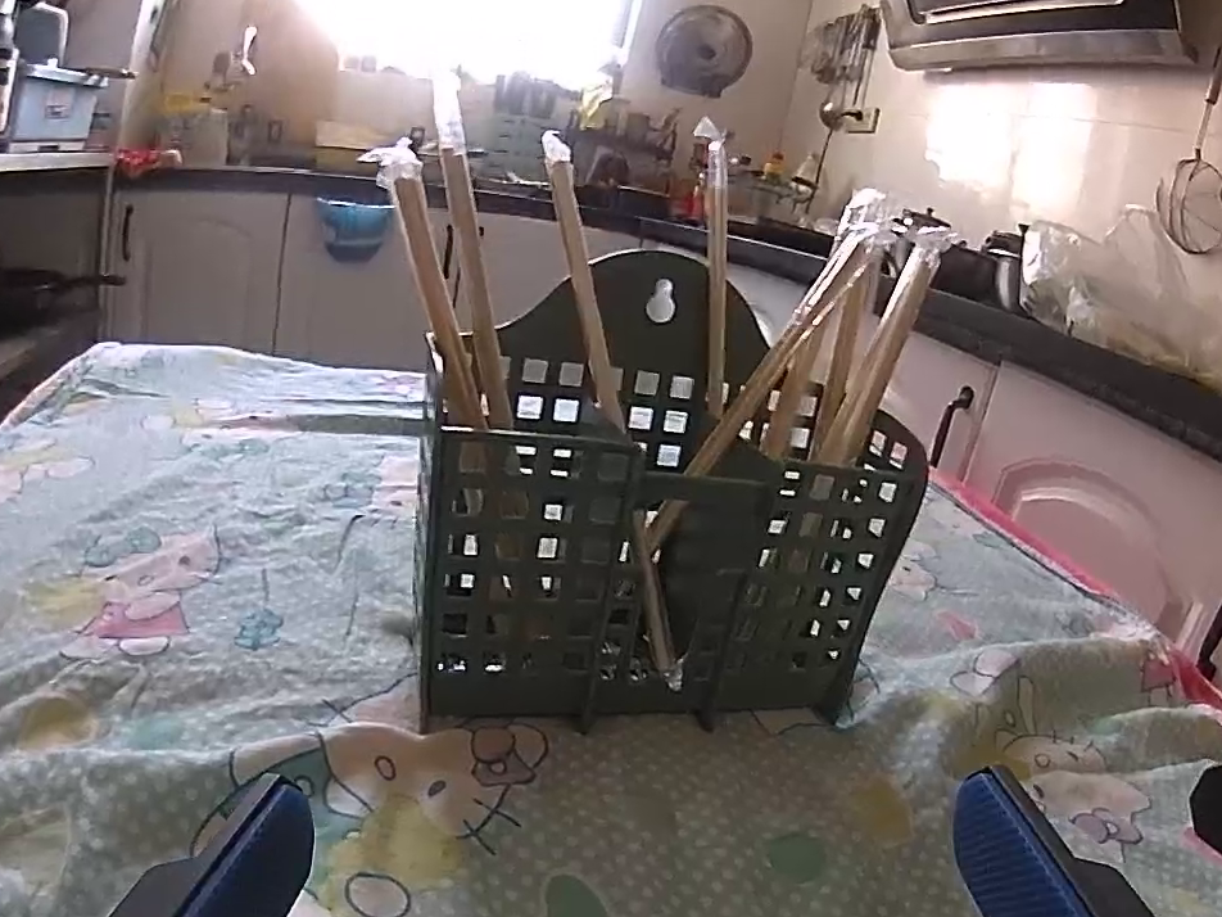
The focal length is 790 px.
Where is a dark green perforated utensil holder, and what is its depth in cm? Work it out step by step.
Position in the image: (775, 561)
Edges: (665, 712), (680, 253)
Apparent span = sqrt((680 - 665)^2 + (712 - 253)^2) = 459 px
Physical span: about 17.8 cm
Depth = focal length * physical span / apparent span = 790 * 17.8 / 459 = 30.6 cm
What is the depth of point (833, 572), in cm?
29.1
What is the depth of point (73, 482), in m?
0.369
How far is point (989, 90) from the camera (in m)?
1.379
